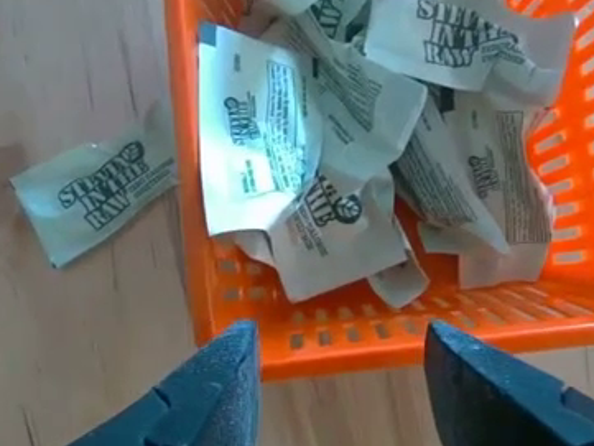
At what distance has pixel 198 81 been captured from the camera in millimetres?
132

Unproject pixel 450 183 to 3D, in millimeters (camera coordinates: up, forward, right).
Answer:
(11, 156, 44)

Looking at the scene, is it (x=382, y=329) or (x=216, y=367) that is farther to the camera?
(x=382, y=329)

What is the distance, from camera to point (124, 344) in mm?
175

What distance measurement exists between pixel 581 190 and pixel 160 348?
0.14 m

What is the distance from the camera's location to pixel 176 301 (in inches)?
6.96

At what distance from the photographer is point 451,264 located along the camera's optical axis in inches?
6.69

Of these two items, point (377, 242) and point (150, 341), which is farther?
point (150, 341)

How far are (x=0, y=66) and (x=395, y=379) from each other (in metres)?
0.17

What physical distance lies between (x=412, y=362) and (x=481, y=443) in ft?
0.12

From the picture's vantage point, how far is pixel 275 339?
132mm

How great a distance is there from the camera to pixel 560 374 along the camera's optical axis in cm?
16.8

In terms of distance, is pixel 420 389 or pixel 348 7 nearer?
pixel 348 7

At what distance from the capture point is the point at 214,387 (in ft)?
0.25

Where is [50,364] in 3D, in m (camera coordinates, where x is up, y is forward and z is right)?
(-0.047, 0.175, -0.082)

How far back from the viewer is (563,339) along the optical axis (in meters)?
0.11

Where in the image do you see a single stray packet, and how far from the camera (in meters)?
(97, 196), 0.178 meters

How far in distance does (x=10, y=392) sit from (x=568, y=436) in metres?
0.17
